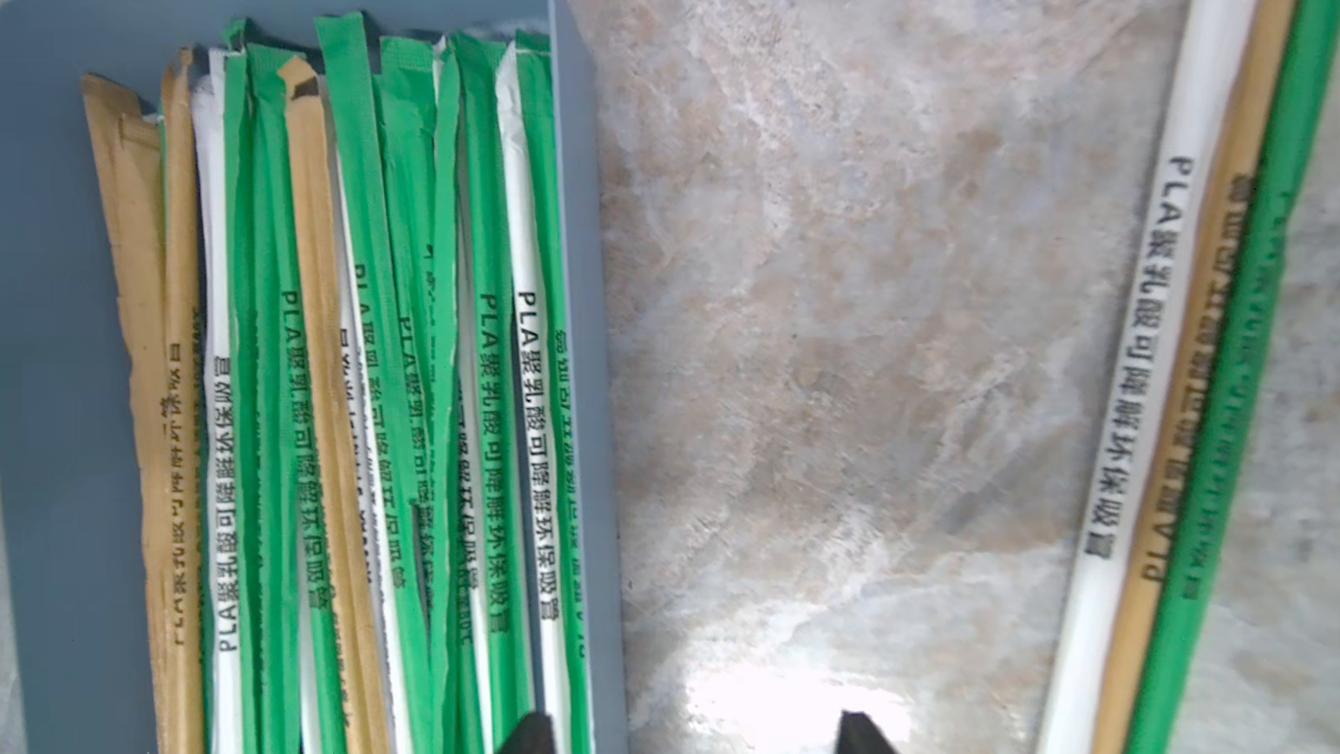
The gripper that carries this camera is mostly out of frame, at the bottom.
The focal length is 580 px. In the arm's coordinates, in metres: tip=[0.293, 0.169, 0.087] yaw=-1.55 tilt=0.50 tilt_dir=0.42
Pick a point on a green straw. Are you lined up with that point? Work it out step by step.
Green straw: pixel (1225, 413)
Going straight down, the gripper lands at: (774, 602)
Gap right in the picture ≈ 0.105 m
Gap up in the picture ≈ 0.052 m
Picture right, in the arm's axes = (cos(yaw), sin(yaw)) = (cos(-1.55), sin(-1.55)) = (0.021, -1.000)
Picture up, in the arm's axes = (-sin(yaw), cos(yaw)) = (1.000, 0.021)
Move = gap right × picture right + gap up × picture up = 0.105 × (0.021, -1.000) + 0.052 × (1.000, 0.021) = (0.054, -0.104) m
Goal = tip + move = (0.293, 0.169) + (0.054, -0.104) = (0.347, 0.065) m
Distance to move = √(0.054² + (-0.104)²) = 0.117 m
Lined up (within 0.02 m)? 0.117 ≥ 0.02, so no
